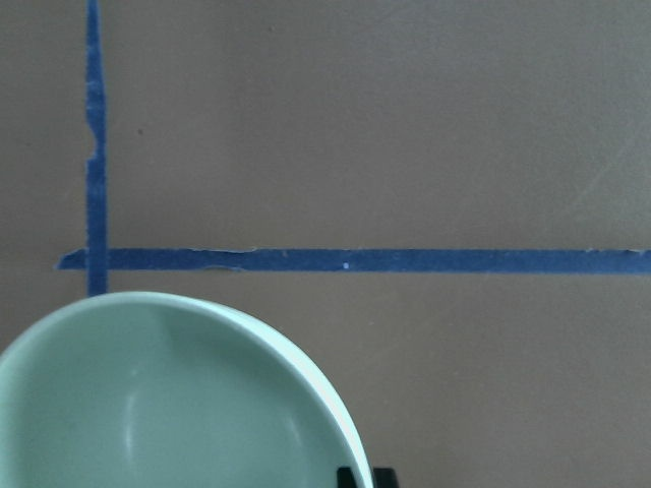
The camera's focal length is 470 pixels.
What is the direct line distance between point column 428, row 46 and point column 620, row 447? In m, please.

0.186 metres

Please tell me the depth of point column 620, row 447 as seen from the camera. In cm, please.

19.3 centimetres

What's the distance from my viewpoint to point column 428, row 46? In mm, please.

200 millimetres

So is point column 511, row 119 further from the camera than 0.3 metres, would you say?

no

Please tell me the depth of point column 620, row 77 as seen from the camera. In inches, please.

7.6 inches

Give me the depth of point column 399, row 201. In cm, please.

20.2 centimetres

